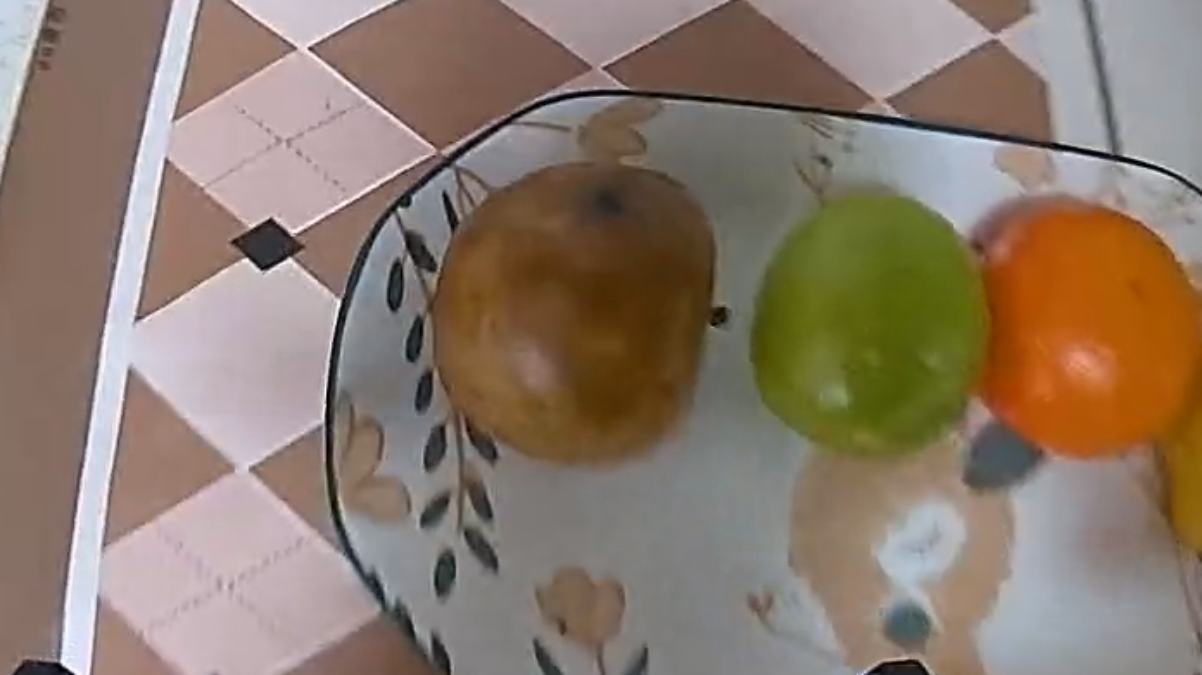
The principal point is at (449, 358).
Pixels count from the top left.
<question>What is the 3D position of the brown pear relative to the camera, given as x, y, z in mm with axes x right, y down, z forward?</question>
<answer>[21, -13, 200]</answer>
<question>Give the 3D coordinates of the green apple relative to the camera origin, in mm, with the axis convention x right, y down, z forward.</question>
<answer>[84, -11, 211]</answer>
